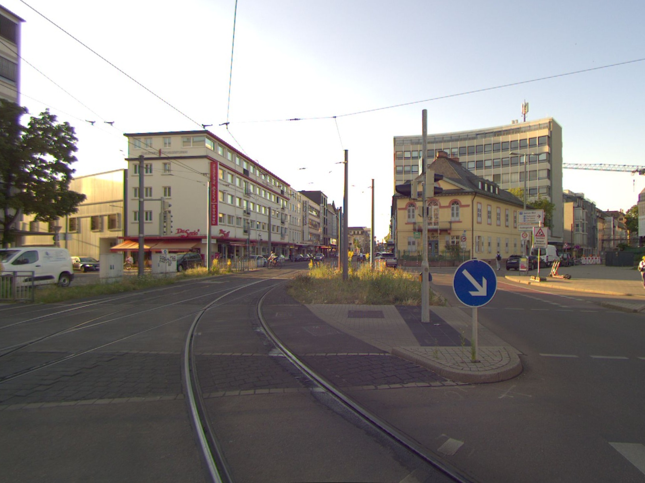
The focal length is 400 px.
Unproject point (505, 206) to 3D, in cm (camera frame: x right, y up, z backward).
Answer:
(2762, 508, -5867)

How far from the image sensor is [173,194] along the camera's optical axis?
1942 inches

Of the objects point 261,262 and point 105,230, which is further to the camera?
point 105,230

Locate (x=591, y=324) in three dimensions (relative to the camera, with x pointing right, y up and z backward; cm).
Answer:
(570, -170, -817)

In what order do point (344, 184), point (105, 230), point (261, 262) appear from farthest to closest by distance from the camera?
point (105, 230), point (261, 262), point (344, 184)

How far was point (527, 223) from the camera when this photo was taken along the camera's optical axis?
29.0 metres

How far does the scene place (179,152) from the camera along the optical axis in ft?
162

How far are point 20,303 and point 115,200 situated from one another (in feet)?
143

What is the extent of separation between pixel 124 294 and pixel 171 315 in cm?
611

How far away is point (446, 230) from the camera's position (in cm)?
4975

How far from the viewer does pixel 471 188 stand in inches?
1899

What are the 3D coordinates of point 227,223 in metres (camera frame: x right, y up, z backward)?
(-12.99, 2.29, -55.11)

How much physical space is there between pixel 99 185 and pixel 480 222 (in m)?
53.0

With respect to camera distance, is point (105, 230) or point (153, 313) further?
point (105, 230)

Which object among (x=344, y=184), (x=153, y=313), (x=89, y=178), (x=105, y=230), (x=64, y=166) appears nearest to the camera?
(x=153, y=313)

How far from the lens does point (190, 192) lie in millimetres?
48930

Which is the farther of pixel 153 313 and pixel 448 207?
pixel 448 207

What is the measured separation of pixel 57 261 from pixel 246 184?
4616 cm

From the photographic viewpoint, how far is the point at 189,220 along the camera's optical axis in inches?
1924

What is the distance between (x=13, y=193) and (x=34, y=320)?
22.8 meters

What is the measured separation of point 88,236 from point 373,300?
5425 centimetres

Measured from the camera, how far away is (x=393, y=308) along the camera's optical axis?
10649mm

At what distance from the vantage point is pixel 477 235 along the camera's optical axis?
51134mm
